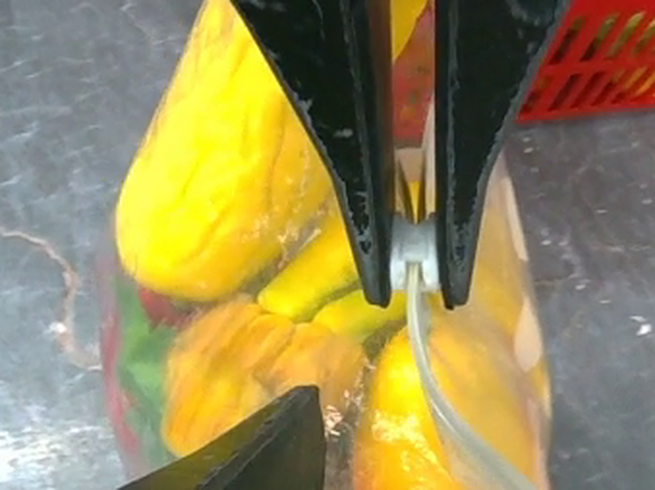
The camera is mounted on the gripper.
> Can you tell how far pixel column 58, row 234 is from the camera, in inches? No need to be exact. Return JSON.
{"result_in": 17}
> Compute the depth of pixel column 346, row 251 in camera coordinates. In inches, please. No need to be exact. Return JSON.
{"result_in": 8}
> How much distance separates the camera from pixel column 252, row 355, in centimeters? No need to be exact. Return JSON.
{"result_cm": 21}
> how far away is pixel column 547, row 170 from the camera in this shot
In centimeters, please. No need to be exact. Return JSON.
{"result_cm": 47}
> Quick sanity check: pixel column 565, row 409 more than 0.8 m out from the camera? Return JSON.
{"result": false}
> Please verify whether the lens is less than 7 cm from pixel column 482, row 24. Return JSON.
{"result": false}
